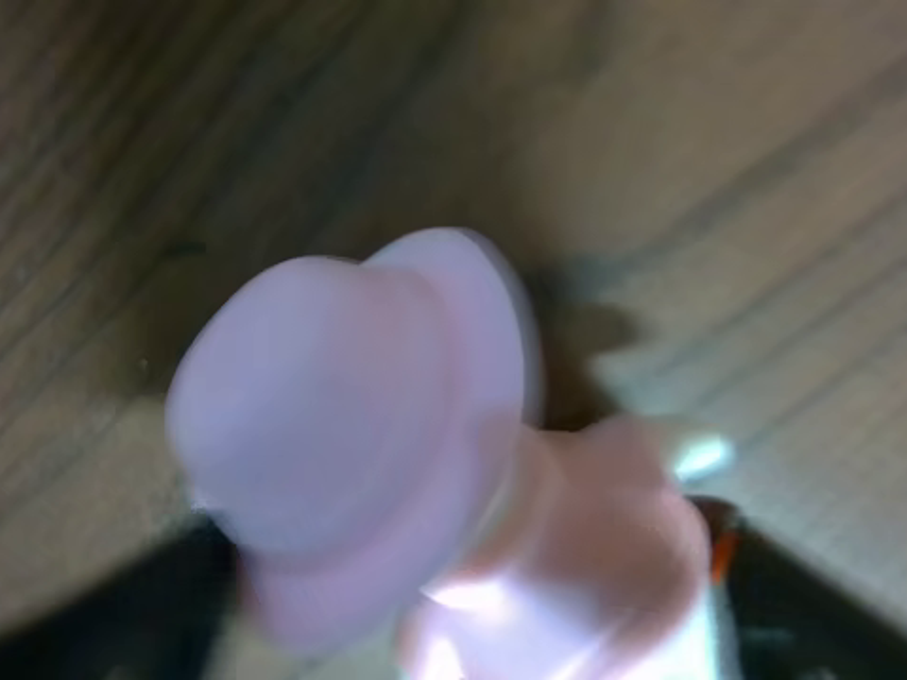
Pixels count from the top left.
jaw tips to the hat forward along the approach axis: 9mm
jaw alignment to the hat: 17mm left, 17mm up
